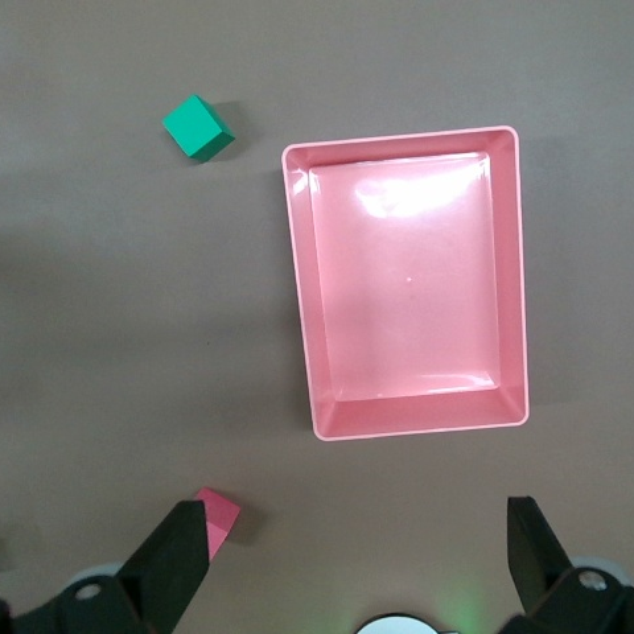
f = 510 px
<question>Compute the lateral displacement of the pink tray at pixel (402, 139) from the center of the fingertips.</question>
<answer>Roughly 1.0 in right.</answer>
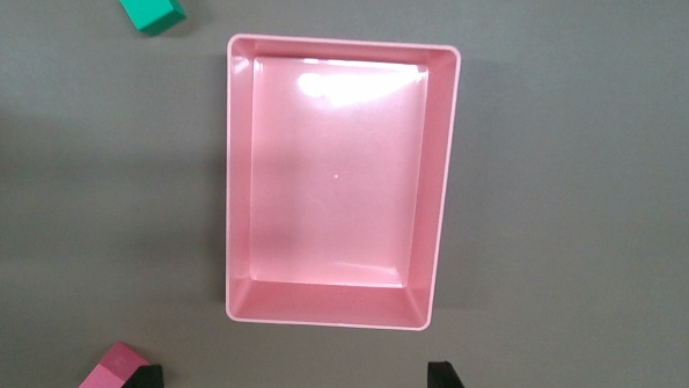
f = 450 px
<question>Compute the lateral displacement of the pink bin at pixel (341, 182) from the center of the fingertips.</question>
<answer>Roughly 1.4 in right.</answer>
